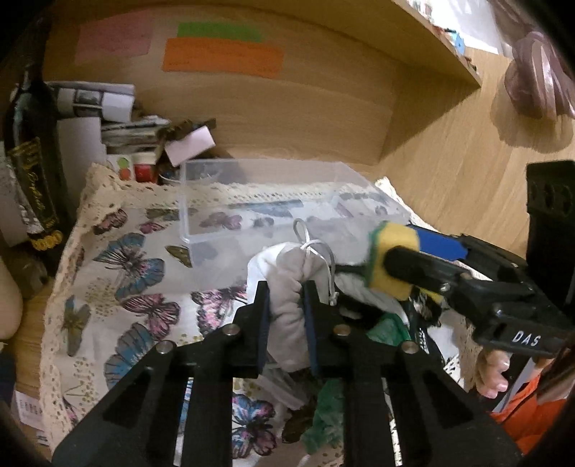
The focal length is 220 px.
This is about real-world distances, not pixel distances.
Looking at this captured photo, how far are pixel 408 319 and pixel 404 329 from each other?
0.43 inches

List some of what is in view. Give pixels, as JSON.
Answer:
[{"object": "clear plastic box", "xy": [201, 201]}]

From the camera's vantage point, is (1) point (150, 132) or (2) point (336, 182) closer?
(1) point (150, 132)

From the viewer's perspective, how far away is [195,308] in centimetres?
16.9

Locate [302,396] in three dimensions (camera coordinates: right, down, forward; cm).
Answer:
(1.1, 11.9, 12.8)

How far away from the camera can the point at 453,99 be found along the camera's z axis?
0.988 feet

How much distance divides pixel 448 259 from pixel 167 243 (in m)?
0.276

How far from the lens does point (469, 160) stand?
311 mm

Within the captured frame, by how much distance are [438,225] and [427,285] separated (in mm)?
402

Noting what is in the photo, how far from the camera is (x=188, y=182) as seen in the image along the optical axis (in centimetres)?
27.4

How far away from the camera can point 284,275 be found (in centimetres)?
11.7

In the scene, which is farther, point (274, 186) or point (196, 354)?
point (274, 186)

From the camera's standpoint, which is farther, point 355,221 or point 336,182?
point 336,182

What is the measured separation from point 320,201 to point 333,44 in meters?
0.325

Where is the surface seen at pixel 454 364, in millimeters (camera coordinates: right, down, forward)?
(180, 142, 154)

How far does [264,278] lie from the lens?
122mm

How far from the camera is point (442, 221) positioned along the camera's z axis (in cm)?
39.1

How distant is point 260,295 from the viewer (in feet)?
0.344
